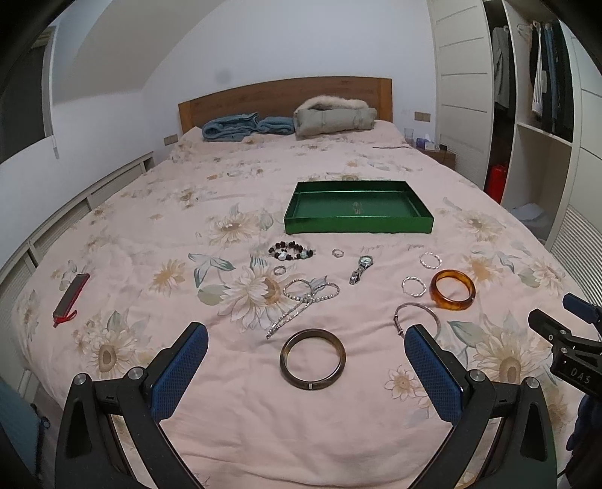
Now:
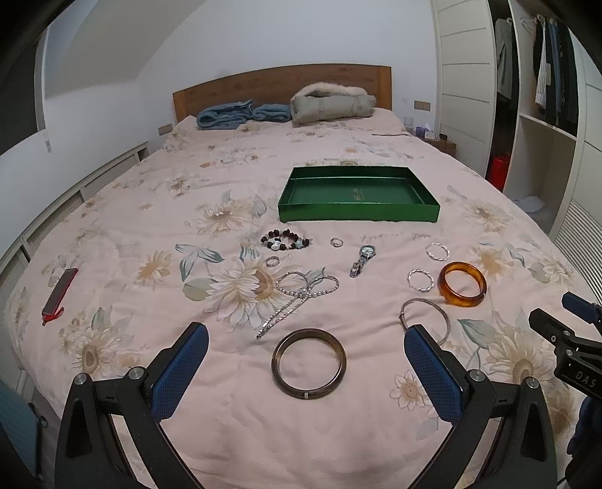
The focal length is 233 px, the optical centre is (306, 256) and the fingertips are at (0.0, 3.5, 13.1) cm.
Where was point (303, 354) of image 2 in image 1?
[307, 351]
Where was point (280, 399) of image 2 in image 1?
[286, 391]
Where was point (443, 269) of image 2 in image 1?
[435, 276]
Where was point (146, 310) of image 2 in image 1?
[163, 313]
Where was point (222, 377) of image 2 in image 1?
[235, 372]
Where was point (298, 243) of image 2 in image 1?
[303, 253]
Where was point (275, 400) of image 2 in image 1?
[282, 392]
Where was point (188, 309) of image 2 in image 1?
[203, 312]
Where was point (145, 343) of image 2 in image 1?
[163, 344]
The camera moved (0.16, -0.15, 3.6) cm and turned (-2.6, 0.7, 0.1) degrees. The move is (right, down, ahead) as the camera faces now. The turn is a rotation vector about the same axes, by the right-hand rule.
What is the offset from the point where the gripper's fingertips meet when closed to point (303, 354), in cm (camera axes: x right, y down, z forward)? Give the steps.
Same point in image 1: (307, 351)
Lens distortion: small
Without the rotation = (307, 351) rotated by (2.6, -0.7, -0.1) degrees = (304, 339)
Shift in y = 339 − 354 = -15 px
Pixels from centre = 339 − 256 = 83 px
Depth = (focal length × move down − pixels from centre × move ahead) / shift = (233 × (-0.15) − 83 × 3.6) / (-15) = (-34.95 − 298.8) / (-15) = -333.75 / (-15) = 22.2 cm
Right of the camera ≈ -0.3 cm
Down from the camera ≈ 10.0 cm
From the fingertips = (right, down, depth) − fingertips = (-0.3, 10.0, 22.2) − (0.0, 3.5, 13.1) = (-0.3, 6.5, 9.1) cm
Is that point where the fingertips would close? no
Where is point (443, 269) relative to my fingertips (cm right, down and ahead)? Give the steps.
Same point in image 1: (435, 276)
Lens distortion: too large to triangulate
Depth ≈ 28.7 cm
Right of the camera ≈ 19.4 cm
Down from the camera ≈ 1.8 cm
From the fingertips = (right, down, depth) − fingertips = (19.4, 1.8, 28.7) − (0.0, 3.5, 13.1) = (19.4, -1.7, 15.6) cm
Is that point where the fingertips would close? no
